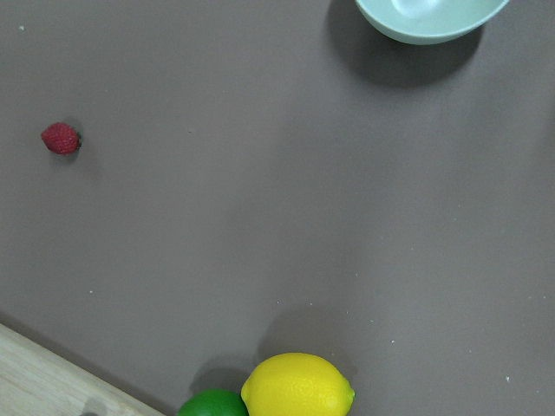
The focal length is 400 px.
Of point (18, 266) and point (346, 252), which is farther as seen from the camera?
point (18, 266)

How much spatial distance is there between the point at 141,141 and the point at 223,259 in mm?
143

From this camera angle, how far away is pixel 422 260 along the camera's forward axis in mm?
352

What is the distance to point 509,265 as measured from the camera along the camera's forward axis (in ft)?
1.116

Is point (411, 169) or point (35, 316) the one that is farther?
point (35, 316)

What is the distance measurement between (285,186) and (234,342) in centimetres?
15.5

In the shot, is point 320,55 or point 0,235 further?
point 0,235

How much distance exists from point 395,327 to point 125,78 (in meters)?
0.353

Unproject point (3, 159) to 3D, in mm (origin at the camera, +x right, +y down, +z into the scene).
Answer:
(-294, -50, 426)

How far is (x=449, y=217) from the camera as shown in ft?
1.145

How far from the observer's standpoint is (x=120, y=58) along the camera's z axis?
15.94 inches

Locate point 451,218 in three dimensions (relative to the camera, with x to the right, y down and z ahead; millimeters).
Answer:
(150, 11, 349)

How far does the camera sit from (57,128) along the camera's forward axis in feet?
1.272

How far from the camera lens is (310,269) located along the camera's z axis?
0.368 metres

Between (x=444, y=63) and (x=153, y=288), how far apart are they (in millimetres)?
342

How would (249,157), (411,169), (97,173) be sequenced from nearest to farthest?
(411,169) → (249,157) → (97,173)

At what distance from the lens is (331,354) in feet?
1.192

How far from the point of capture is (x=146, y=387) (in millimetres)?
393

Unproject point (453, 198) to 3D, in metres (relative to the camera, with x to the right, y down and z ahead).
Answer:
(0.153, -0.008, 0.349)

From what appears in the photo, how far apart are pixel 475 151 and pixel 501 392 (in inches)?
8.14

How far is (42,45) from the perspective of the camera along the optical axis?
421 mm

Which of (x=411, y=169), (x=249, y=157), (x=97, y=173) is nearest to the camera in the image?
(x=411, y=169)

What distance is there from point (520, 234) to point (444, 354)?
0.122 metres
